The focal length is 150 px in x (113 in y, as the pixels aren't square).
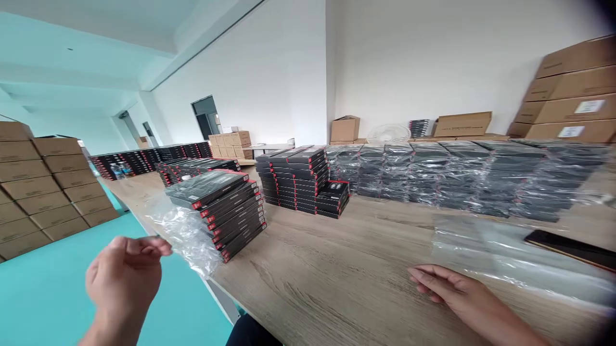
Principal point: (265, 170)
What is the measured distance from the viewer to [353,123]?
207.8 cm

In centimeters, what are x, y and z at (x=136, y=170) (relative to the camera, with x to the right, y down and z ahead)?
(-152.0, -0.7, 180.7)

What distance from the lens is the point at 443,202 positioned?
52.4cm

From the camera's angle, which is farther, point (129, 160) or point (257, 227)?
point (129, 160)

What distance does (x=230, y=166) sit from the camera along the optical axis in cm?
78.8

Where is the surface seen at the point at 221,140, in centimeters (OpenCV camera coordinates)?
(-112.4, -101.2, 395.6)

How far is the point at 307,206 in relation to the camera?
1.928ft

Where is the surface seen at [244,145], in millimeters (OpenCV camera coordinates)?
(-509, -830, 3805)

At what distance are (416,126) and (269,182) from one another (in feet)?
7.759

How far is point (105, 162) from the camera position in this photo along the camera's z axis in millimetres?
1540

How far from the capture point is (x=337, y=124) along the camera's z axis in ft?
7.130

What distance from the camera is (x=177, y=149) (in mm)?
1772

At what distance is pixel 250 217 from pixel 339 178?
0.472 metres

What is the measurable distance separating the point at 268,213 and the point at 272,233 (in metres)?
0.133

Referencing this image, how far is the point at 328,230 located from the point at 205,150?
1983 millimetres

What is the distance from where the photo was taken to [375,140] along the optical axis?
146.8 cm

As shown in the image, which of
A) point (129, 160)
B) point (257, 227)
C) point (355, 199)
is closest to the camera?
point (257, 227)

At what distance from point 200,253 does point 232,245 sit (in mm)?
84

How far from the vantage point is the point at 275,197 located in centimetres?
65.3

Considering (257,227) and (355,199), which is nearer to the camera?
(257,227)

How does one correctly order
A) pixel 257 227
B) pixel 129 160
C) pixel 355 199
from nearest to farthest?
pixel 257 227 → pixel 355 199 → pixel 129 160

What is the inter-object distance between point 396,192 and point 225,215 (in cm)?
64.7
